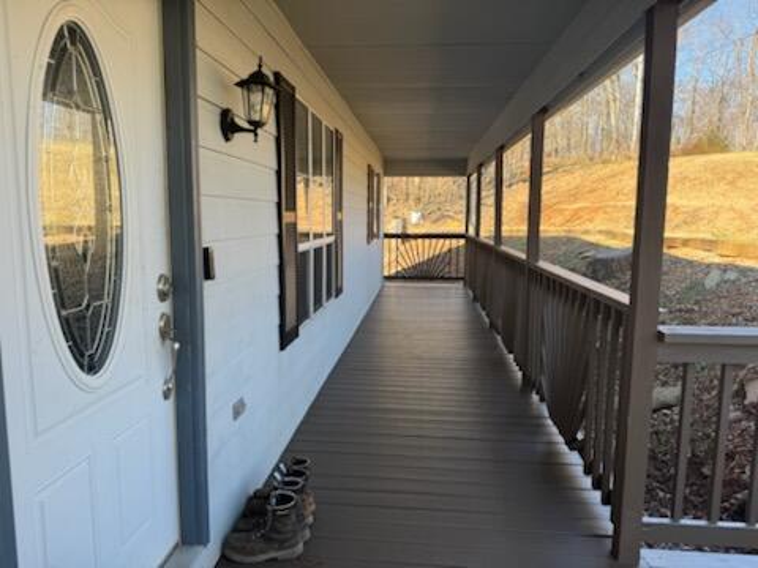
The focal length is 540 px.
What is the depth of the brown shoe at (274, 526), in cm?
212.9
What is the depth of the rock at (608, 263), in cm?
374.4
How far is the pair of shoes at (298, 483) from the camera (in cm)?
236.5
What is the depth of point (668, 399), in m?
3.915
